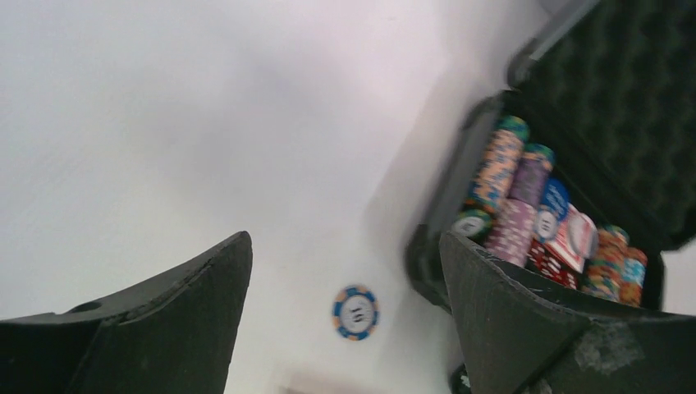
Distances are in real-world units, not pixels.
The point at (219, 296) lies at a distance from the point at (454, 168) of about 261 mm.
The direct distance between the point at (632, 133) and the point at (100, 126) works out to 490 mm.
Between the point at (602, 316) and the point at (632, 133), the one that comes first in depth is the point at (602, 316).
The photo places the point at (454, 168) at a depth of 325 mm.
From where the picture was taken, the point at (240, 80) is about 267 mm away.
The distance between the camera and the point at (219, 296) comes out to 111 mm.
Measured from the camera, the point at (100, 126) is 216 mm away.
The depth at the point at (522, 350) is 80 mm.
